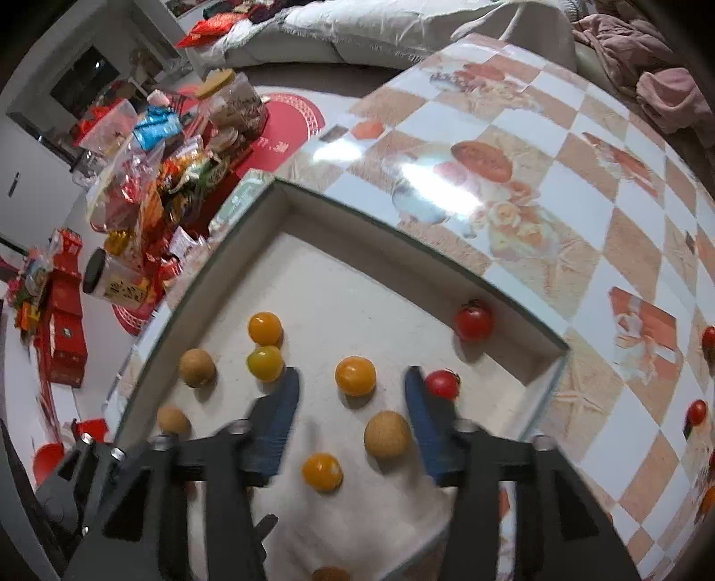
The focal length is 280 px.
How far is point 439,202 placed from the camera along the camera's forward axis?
0.571 ft

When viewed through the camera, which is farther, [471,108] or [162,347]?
[471,108]

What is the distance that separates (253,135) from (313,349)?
23.98 inches

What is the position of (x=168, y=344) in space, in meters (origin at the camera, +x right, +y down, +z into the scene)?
(-0.134, 0.029, 0.168)

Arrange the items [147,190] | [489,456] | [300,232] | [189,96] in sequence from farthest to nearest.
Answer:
[189,96] > [147,190] > [300,232] > [489,456]

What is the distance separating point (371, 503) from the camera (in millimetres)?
129

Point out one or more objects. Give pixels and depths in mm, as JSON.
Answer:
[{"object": "orange tomato", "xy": [355, 376], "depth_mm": 136}]

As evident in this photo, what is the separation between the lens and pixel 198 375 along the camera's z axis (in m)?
0.16

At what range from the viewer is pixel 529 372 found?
0.426 feet

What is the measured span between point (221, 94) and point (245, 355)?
599mm

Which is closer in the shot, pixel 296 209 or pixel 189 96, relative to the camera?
pixel 296 209

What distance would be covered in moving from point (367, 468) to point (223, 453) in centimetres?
9.9

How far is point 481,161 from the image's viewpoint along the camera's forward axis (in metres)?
0.17

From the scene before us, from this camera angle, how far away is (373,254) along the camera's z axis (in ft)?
0.56

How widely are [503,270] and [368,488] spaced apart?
153 millimetres

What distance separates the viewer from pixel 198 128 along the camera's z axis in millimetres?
554

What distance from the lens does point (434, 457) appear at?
0.07 m

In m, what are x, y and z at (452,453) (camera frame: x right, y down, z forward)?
(0.029, 0.043, 0.068)
